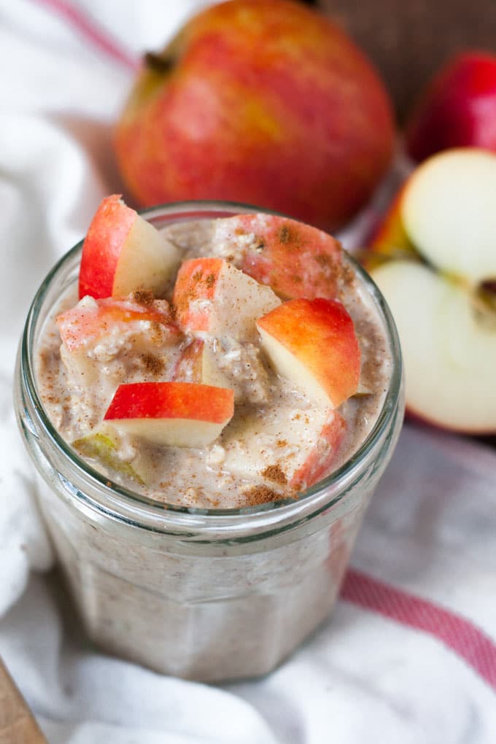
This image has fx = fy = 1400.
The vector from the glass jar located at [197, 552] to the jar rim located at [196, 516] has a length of 0.014 m.
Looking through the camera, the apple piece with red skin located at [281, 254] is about 0.310 m away.
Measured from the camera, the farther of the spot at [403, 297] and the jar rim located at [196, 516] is the spot at [403, 297].
